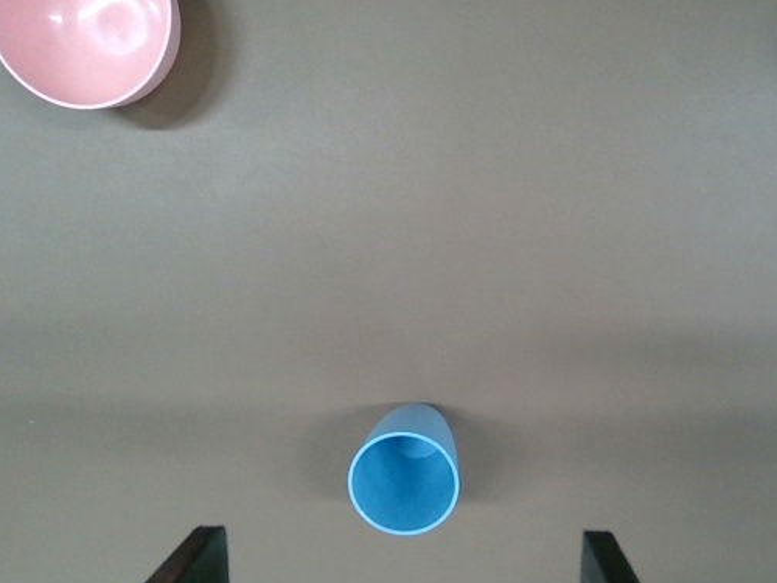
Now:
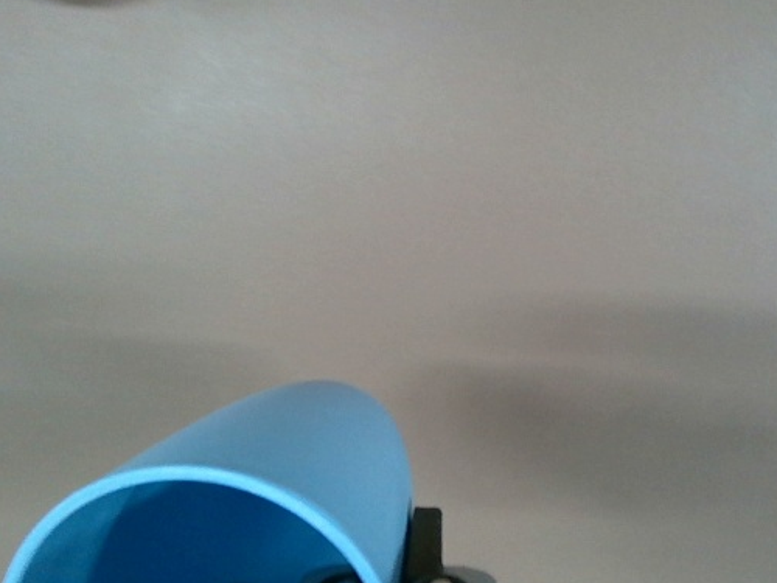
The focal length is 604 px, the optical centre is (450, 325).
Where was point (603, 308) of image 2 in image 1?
[523, 308]
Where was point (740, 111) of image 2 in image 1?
[602, 168]
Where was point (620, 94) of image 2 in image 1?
[520, 162]
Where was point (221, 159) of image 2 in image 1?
[254, 223]
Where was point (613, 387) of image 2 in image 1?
[535, 364]
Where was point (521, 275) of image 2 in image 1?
[463, 289]
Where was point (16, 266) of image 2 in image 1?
[116, 304]
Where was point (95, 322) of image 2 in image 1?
[171, 340]
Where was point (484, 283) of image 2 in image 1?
[438, 296]
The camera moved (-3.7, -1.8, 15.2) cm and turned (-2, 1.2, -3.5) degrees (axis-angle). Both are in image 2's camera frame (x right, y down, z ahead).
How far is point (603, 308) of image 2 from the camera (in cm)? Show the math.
In image 1: (523, 308)
Lens distortion: small
Without the rotation = (523, 308) rotated by (2, -1.2, 3.5) degrees = (512, 291)
Parallax in x = 512 − 603 = -91 px
Pixels from centre = 512 − 450 = 62 px
Depth = (focal length × move right − pixels from centre × move ahead) / parallax = (604 × (-3.7) − 62 × 15.2) / (-91) = (-2234.8 − 942.4) / (-91) = -3177.2 / (-91) = 34.9 cm
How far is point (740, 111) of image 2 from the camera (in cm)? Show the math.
In image 1: (602, 168)
Lens distortion: small
Without the rotation = (602, 168) rotated by (2, -1.2, 3.5) degrees = (600, 155)
Parallax in x = 600 − 740 = -140 px
Pixels from centre = 600 − 450 = 150 px
Depth = (focal length × move right − pixels from centre × move ahead) / parallax = (604 × (-3.7) − 150 × 15.2) / (-140) = (-2234.8 − 2280) / (-140) = -4514.8 / (-140) = 32.2 cm
